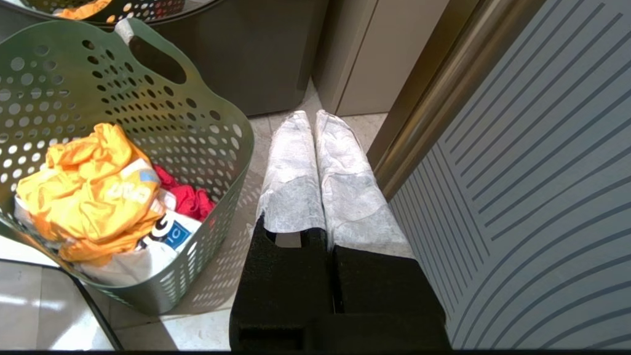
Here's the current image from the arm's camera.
1. Ignoring horizontal offset, is the laundry basket at <63, 80> down or up from the yellow garment at <88, 197> in the frame?
1: up
2: down
1
2. With the gripper camera view in mind, would the yellow garment at <88, 197> be wider than 40 cm?
1: No
2: Yes
1
3. Picture the camera frozen in place: which way must the yellow garment at <88, 197> move to reach the horizontal centre of the image?
1: right
2: left
1
